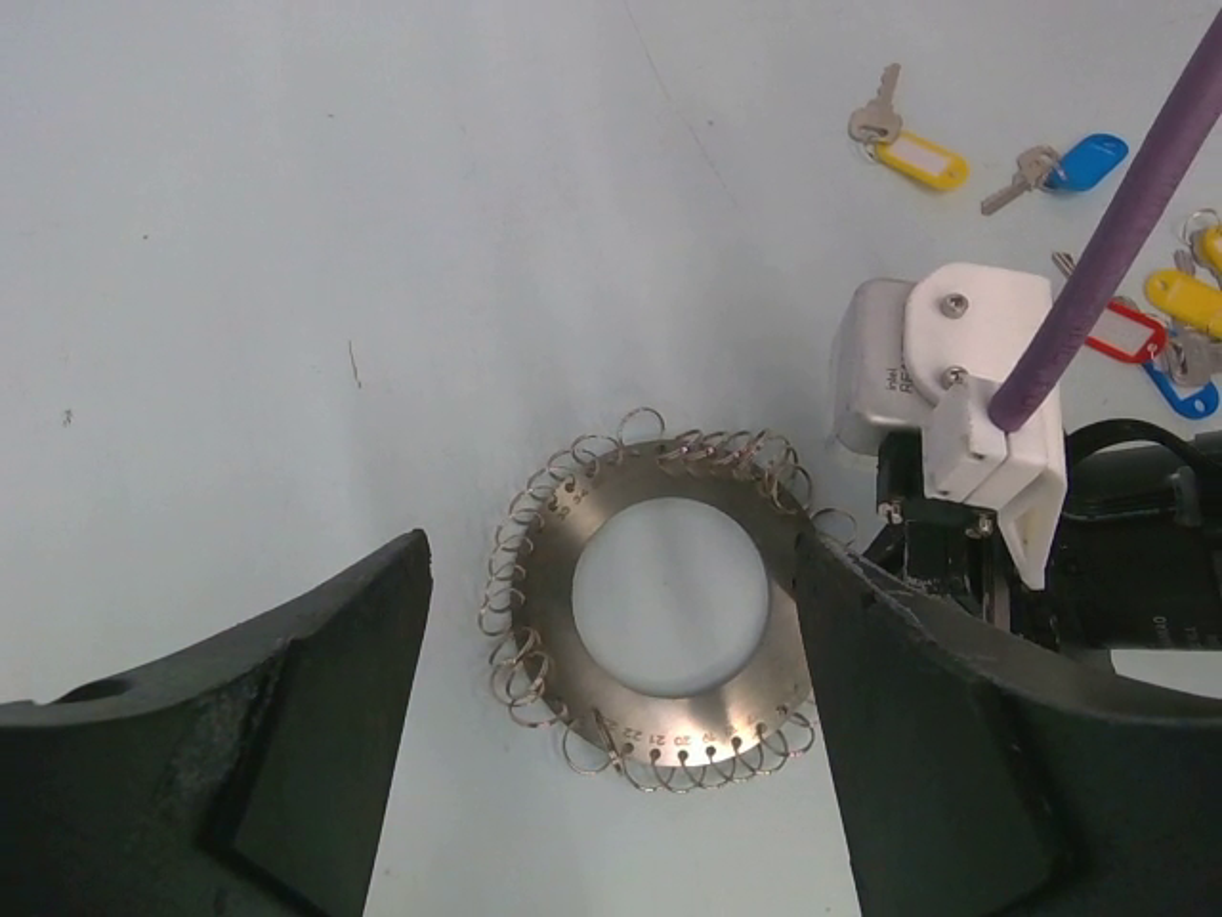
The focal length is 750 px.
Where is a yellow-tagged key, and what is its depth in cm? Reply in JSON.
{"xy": [909, 153], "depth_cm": 37.6}
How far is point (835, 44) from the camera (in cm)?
40.1
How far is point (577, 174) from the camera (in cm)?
38.1
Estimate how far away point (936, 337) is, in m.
0.164
